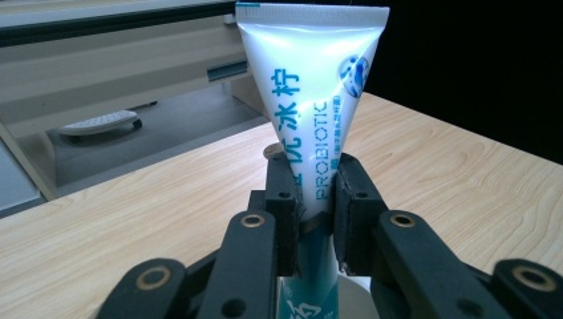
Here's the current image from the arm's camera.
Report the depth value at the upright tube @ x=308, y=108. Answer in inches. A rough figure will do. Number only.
3
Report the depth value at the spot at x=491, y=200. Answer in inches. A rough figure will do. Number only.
12
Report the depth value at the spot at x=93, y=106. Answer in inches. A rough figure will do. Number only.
45
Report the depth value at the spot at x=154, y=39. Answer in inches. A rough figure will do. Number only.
45
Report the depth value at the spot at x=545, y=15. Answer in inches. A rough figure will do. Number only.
21
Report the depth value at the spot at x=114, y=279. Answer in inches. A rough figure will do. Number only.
10
